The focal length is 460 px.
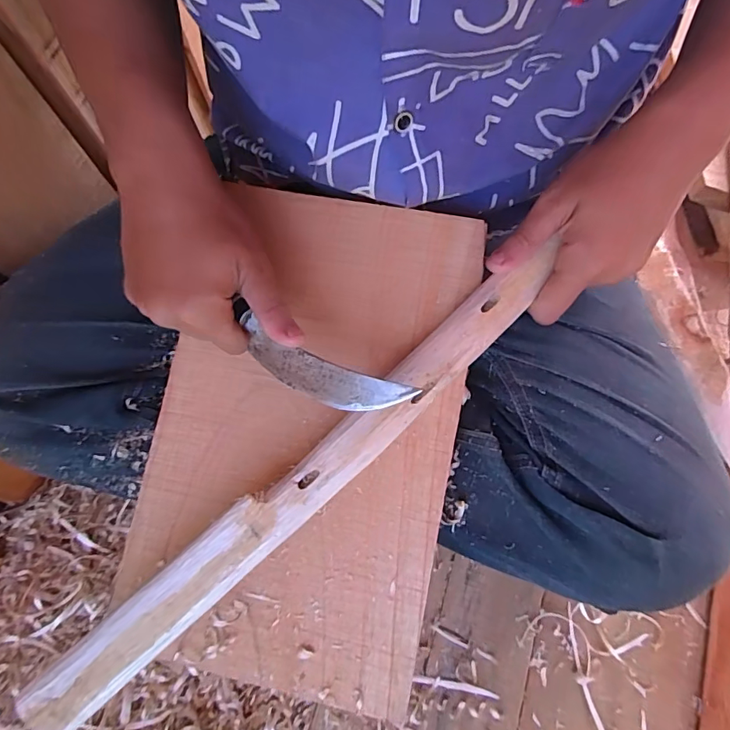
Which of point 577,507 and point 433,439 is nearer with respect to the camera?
point 577,507

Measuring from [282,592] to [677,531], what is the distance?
0.773 feet

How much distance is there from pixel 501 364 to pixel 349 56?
208mm

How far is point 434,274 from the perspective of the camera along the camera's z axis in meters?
0.312

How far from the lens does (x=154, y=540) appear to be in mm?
312

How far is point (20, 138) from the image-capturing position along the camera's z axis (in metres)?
0.355

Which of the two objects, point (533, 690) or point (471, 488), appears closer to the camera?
point (471, 488)

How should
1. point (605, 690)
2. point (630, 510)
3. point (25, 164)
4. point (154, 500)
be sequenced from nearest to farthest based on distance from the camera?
point (630, 510), point (154, 500), point (25, 164), point (605, 690)

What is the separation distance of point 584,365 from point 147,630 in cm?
30.6

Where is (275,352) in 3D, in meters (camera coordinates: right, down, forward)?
(-0.053, -0.007, 0.272)

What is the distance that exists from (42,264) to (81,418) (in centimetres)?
12.5

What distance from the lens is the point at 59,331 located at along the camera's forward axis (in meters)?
0.320

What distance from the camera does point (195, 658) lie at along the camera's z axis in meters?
0.295

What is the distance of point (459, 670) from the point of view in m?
0.422

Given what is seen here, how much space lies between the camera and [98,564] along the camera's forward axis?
17.74 inches

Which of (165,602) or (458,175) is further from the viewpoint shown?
(458,175)

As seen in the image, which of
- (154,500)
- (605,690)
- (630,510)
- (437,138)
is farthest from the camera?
(605,690)

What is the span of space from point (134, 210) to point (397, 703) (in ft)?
1.094

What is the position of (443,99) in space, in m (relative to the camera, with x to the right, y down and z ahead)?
(0.047, -0.159, 0.273)

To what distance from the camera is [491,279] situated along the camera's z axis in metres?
0.291

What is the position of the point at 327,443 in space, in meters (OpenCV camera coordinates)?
(-0.022, 0.048, 0.275)

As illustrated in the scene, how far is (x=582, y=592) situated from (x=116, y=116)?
39.1cm

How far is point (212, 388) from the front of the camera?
32.0 cm
